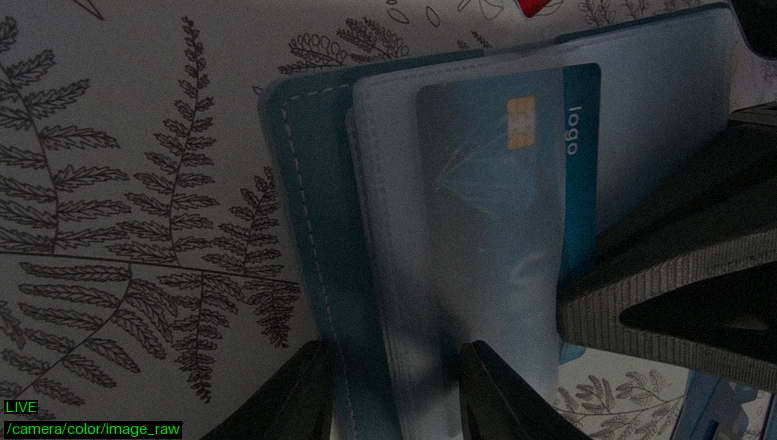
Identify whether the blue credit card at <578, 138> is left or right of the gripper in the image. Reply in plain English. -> Looks like right.
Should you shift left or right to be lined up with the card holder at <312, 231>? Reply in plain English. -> It's left for the card holder at <312, 231>.
